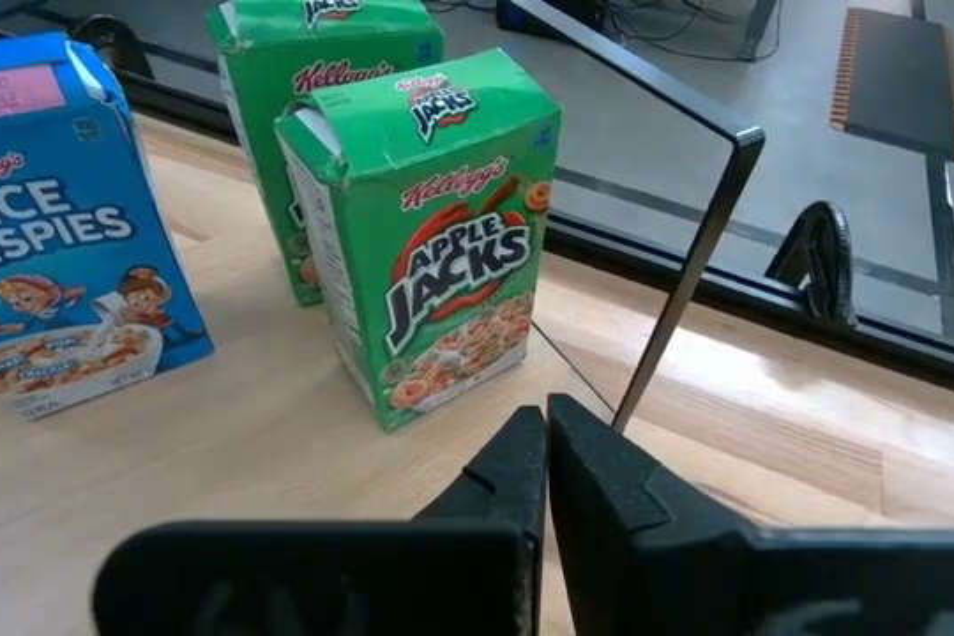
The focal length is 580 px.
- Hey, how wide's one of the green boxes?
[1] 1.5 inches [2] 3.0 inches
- 2
